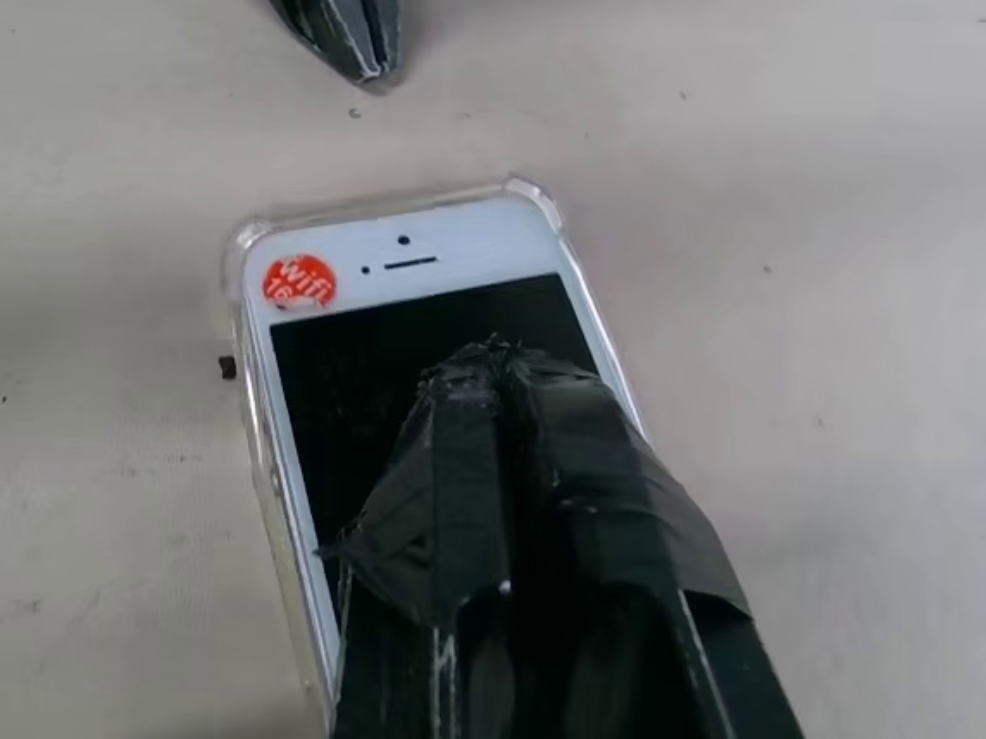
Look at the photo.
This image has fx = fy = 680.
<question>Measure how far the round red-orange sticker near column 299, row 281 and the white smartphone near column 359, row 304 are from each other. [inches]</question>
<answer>0.4</answer>
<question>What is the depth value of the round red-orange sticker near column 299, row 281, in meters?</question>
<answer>0.104</answer>
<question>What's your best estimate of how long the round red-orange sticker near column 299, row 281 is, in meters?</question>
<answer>0.011</answer>
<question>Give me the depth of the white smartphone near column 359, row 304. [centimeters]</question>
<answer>10.4</answer>
